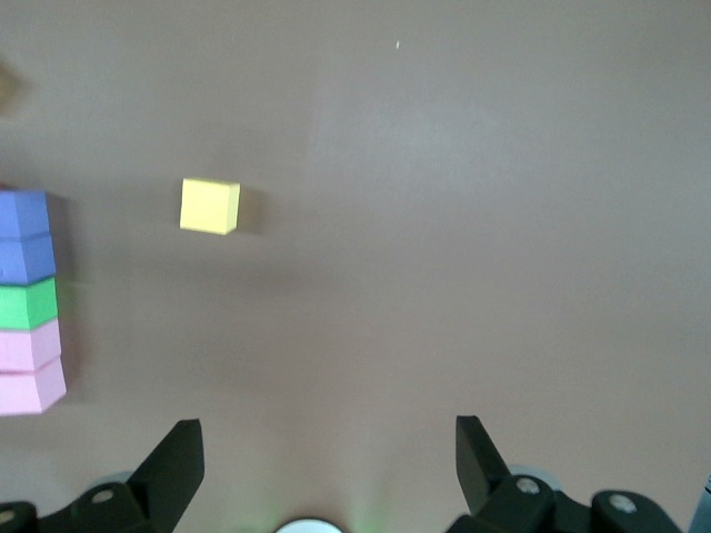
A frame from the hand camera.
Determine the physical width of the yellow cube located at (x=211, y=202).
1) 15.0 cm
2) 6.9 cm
2
